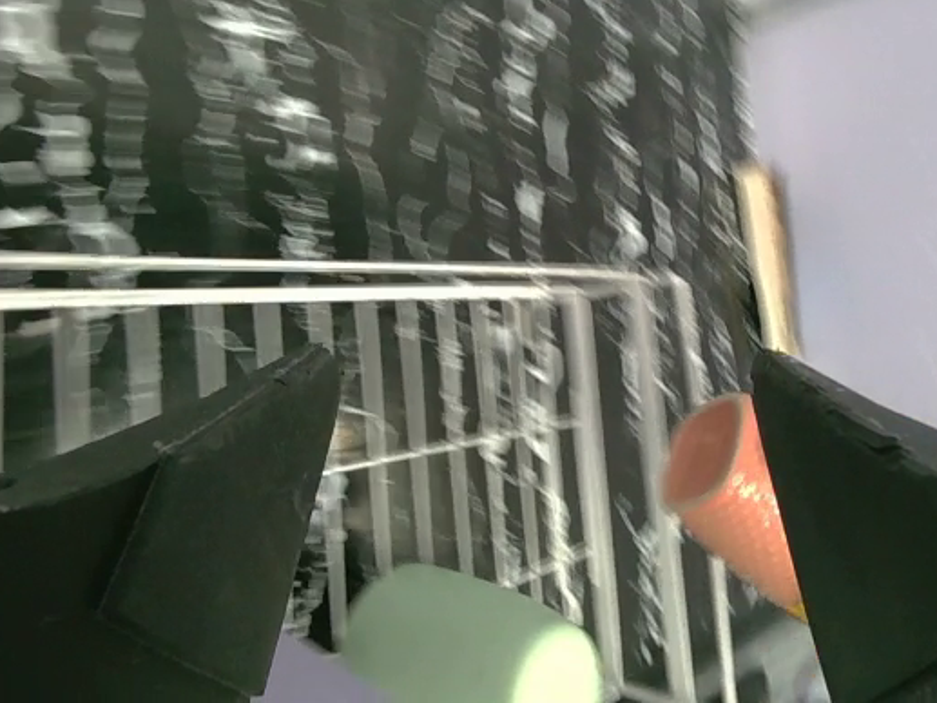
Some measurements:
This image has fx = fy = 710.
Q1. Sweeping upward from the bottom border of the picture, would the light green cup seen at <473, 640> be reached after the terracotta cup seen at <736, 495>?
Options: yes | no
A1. no

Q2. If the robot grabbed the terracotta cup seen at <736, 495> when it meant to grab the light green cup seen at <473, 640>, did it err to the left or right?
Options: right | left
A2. right

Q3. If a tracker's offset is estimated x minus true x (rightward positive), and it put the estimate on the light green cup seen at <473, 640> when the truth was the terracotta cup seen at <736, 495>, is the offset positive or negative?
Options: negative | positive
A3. negative

